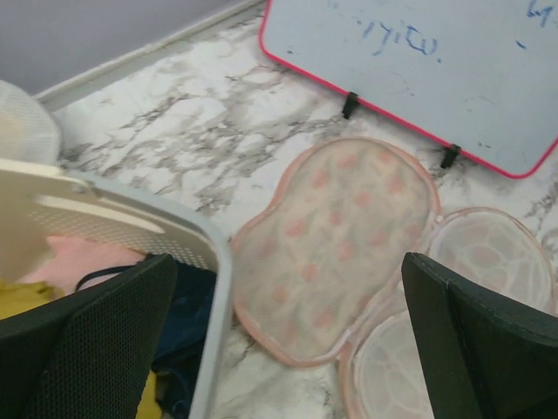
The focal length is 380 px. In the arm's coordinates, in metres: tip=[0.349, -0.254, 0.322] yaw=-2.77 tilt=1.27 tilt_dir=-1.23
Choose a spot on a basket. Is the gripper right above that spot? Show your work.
Basket: at (6, 202)
Spot straight below the gripper: (271, 332)
Error right in the image ≈ -0.228 m
Error up in the image ≈ 0.089 m
Image right, in the arm's axes = (cos(yaw), sin(yaw)) = (cos(-2.77), sin(-2.77)) = (-0.932, -0.363)
Image up, in the arm's axes = (-sin(yaw), cos(yaw)) = (0.363, -0.932)
Move = error right × image right + error up × image up = -0.228 × (-0.932, -0.363) + 0.089 × (0.363, -0.932) = (0.245, 0.000) m
Goal = tip + move = (0.349, -0.254) + (0.245, 0.000) = (0.594, -0.254) m
Length of the move = √(0.245² + 0.000²) = 0.245 m
Lined up (within 0.02 m)? 0.245 ≥ 0.02, so no
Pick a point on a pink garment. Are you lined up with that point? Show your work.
Pink garment: at (84, 257)
Spot straight below the gripper: (271, 332)
Error right in the image ≈ -0.198 m
Error up in the image ≈ 0.068 m
Image right, in the arm's axes = (cos(yaw), sin(yaw)) = (cos(-2.77), sin(-2.77)) = (-0.932, -0.363)
Image up, in the arm's axes = (-sin(yaw), cos(yaw)) = (0.363, -0.932)
Move = error right × image right + error up × image up = -0.198 × (-0.932, -0.363) + 0.068 × (0.363, -0.932) = (0.209, 0.008) m
Goal = tip + move = (0.349, -0.254) + (0.209, 0.008) = (0.558, -0.246) m
Length of the move = √(0.209² + 0.008²) = 0.209 m
Lined up (within 0.02 m)? 0.209 ≥ 0.02, so no
